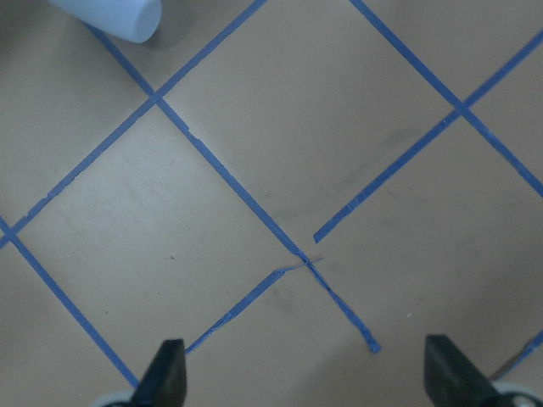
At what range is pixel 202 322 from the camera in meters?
0.442

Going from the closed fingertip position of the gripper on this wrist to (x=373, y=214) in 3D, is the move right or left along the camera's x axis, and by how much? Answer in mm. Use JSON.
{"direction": "right", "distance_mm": 98}

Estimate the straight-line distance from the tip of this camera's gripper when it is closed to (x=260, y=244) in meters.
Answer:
0.281

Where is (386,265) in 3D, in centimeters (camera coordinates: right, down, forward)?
(12.4, 6.6, 42.8)

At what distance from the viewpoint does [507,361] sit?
0.416 metres

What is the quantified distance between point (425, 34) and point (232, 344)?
1.325ft

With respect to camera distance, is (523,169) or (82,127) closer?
(523,169)

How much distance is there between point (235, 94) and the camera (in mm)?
447

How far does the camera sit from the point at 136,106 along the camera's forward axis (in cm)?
45.5

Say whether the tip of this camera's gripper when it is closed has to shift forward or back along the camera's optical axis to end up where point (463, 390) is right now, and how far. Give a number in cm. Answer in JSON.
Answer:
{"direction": "back", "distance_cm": 4.6}

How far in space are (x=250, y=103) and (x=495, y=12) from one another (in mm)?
284

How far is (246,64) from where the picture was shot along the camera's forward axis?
447 mm

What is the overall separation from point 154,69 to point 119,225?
18.4 cm

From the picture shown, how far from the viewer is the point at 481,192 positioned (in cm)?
42.2

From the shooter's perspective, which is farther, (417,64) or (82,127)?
(82,127)

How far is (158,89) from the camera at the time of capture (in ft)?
1.489

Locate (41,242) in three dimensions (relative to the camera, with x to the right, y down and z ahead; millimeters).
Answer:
(-271, 44, 460)

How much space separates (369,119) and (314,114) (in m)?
0.061

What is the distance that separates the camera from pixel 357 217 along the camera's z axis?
43.2 centimetres

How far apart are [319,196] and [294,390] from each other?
0.215 meters

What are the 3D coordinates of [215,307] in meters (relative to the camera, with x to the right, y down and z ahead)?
(-0.064, 0.115, 0.441)

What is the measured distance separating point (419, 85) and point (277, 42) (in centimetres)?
16.5

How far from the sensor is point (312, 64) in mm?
441

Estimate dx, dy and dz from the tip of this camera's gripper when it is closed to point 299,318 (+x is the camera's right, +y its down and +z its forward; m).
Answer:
(0.018, 0.067, 0.273)

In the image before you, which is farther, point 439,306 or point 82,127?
point 82,127
